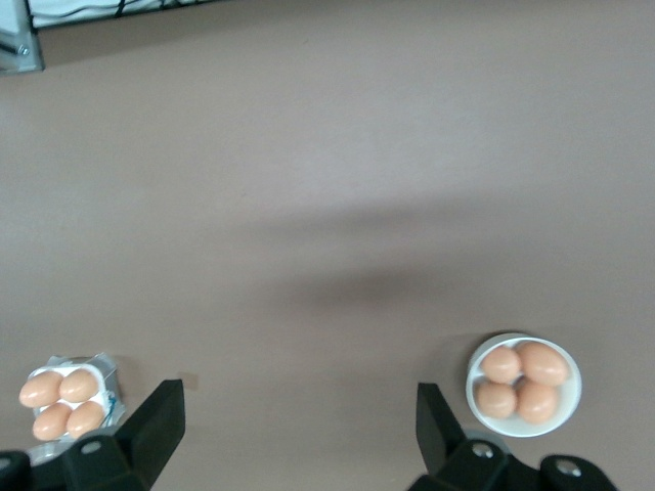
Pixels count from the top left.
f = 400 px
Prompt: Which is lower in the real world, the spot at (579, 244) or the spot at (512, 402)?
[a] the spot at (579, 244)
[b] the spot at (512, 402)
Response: [a] the spot at (579, 244)

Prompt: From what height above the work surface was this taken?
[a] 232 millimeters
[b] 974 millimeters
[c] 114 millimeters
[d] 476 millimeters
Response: [d] 476 millimeters

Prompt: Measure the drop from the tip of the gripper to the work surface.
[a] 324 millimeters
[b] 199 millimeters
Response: [a] 324 millimeters

